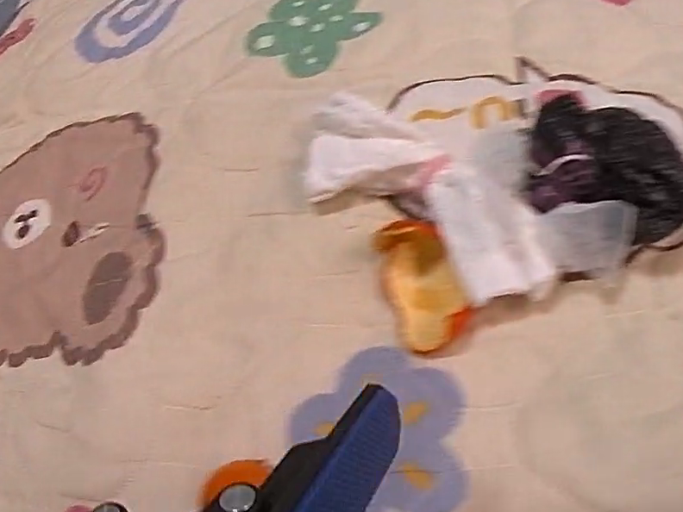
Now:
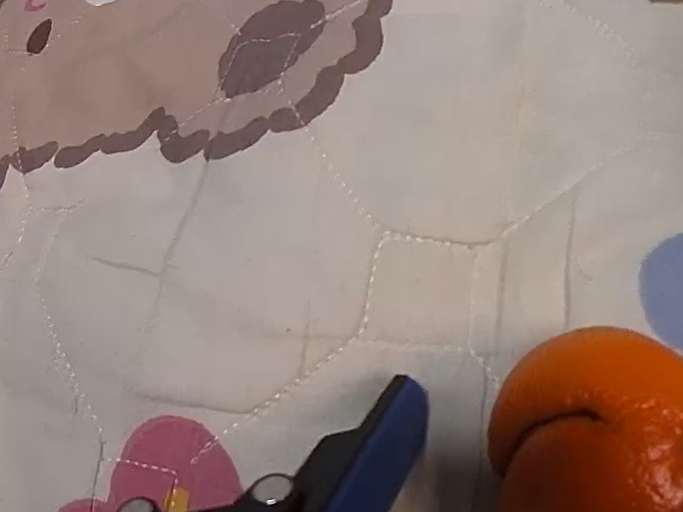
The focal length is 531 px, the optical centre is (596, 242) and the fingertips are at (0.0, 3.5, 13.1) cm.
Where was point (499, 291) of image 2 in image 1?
[217, 435]
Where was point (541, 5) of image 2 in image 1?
[247, 236]
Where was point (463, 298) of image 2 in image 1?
[200, 439]
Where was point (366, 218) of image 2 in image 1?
[153, 396]
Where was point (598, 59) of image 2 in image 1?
[275, 274]
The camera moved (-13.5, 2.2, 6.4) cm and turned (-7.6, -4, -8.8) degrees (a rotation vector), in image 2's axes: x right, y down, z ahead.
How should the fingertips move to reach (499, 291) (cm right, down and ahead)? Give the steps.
In image 1: (217, 435)
Lens distortion: too large to triangulate
Estimated depth ~ 12.4 cm
Right of the camera = (x - centre x) * depth / focal length = (499 - 596) * 12.4 / 531 = -2.3 cm
Down from the camera = (y - centre y) * depth / focal length = (291 - 242) * 12.4 / 531 = 1.1 cm
Offset = (right, down, depth) - fingertips = (-2.3, 1.1, 12.4) - (0.0, 3.5, 13.1) = (-2.3, -2.4, -0.7) cm
Between the fingers? no
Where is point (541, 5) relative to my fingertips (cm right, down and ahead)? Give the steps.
In image 1: (247, 236)
Lens distortion: too large to triangulate
Estimated depth ~ 16.6 cm
Right of the camera ~ -1.9 cm
Down from the camera ~ -8.0 cm
Offset = (right, down, depth) - fingertips = (-1.9, -8.0, 16.6) - (0.0, 3.5, 13.1) = (-1.9, -11.5, 3.5) cm
Between the fingers? no
